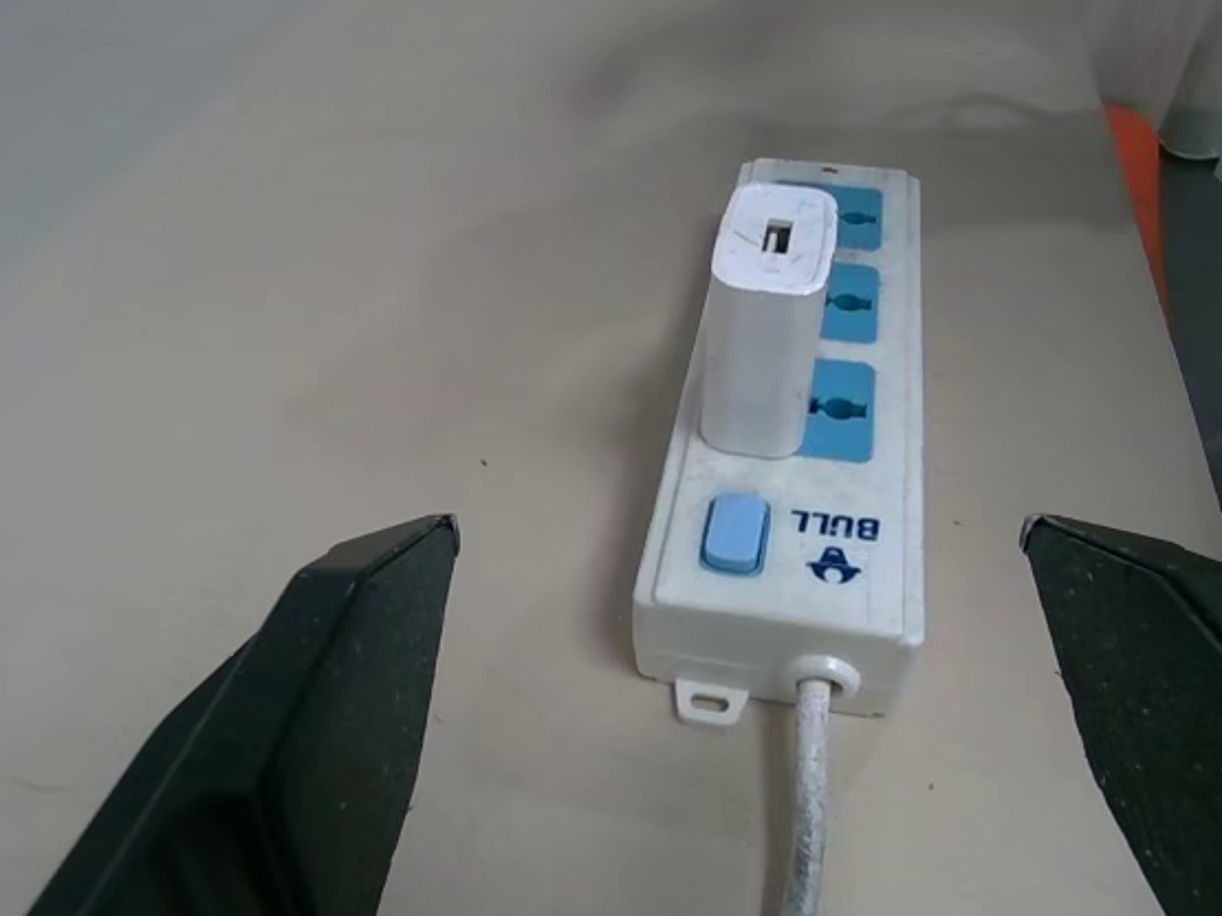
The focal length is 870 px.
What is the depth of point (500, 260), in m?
0.304
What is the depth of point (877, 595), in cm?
17.5
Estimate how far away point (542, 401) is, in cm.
26.0
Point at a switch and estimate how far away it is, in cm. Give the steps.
Pixel: (736, 533)
Edge pixels: (705, 528), (766, 538)
Apparent size = sqrt((766 - 705)**2 + (538 - 528)**2) = 62 px
Real size ~ 1.3 cm
Depth = focal length * real size / apparent size = 870 * 1.3 / 62 = 18.2 cm
